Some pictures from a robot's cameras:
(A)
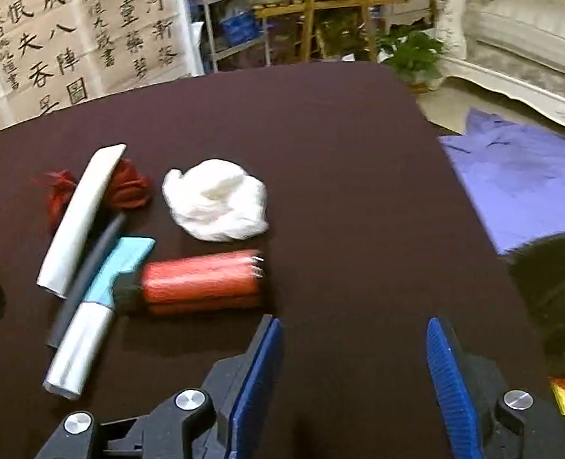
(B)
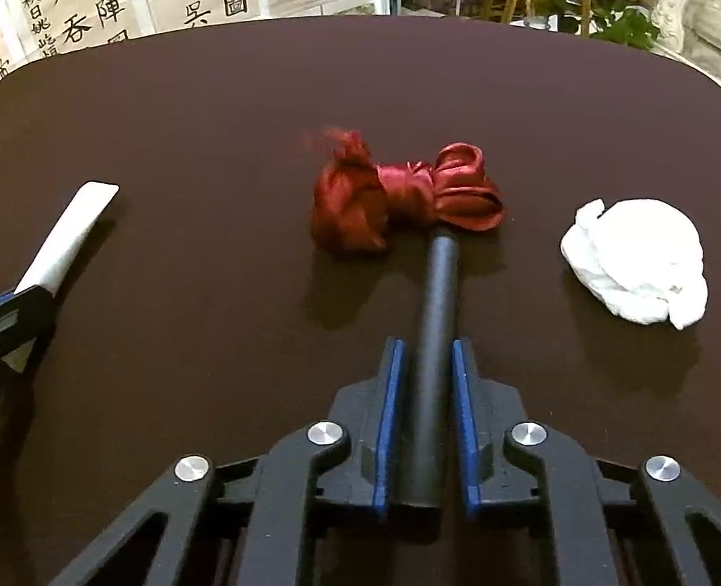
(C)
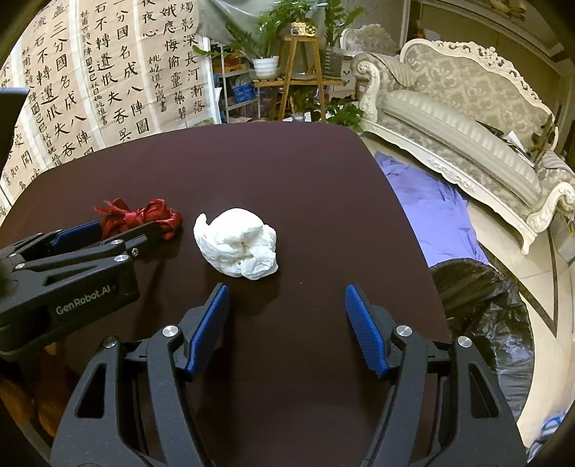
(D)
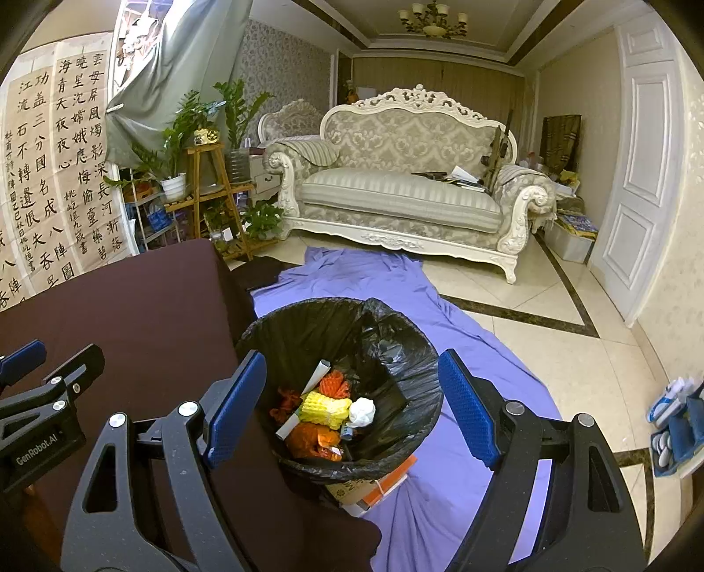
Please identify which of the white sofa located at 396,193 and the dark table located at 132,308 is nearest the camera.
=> the dark table
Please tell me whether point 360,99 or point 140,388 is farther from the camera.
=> point 360,99
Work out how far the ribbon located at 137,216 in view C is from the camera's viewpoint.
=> around 13.5 cm
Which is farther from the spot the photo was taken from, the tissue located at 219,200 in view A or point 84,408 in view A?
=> the tissue located at 219,200 in view A
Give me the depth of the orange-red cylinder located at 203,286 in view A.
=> around 15.3 cm
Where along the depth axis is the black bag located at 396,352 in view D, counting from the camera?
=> around 38.2 cm
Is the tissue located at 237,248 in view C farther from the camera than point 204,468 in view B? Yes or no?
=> yes
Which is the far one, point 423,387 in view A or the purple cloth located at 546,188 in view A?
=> the purple cloth located at 546,188 in view A
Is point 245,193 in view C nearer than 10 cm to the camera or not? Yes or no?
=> no
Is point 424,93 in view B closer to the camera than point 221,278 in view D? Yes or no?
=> yes
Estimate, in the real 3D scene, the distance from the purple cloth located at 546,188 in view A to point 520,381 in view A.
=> around 121.4 cm
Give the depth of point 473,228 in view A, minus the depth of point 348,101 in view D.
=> -400.1 cm
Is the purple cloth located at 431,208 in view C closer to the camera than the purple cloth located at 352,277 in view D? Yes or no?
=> yes
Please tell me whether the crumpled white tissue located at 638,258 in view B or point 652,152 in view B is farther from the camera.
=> point 652,152 in view B
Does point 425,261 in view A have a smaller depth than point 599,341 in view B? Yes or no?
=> no
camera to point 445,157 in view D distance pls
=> around 179.5 cm
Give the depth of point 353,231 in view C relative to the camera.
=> around 16.1 cm
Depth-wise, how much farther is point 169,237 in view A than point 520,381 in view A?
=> around 8.5 cm
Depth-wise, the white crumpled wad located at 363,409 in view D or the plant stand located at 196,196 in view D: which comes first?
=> the white crumpled wad
